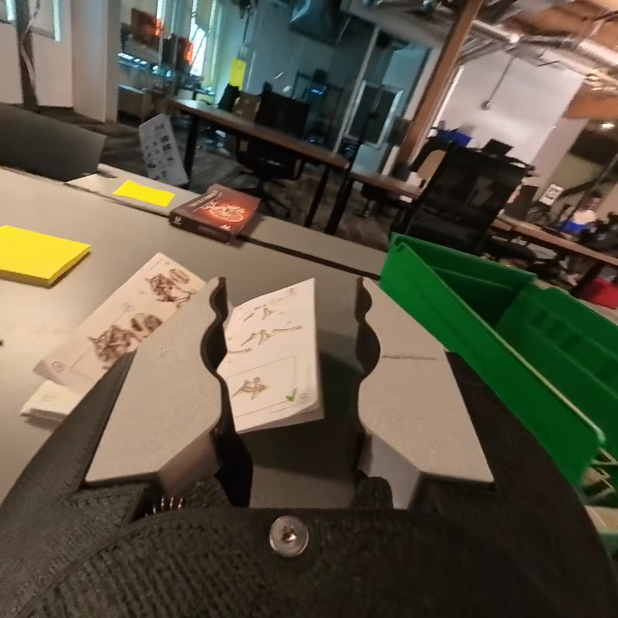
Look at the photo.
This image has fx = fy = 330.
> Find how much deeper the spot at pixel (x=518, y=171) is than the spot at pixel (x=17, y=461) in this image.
163.3 centimeters
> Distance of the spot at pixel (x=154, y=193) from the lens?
55.1 centimeters
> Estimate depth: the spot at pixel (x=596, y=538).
5.6 centimeters
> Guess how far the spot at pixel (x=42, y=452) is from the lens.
6.3 centimeters
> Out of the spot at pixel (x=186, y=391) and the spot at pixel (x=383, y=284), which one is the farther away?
The spot at pixel (x=383, y=284)
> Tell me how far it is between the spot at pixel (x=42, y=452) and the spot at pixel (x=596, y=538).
10.1 centimeters
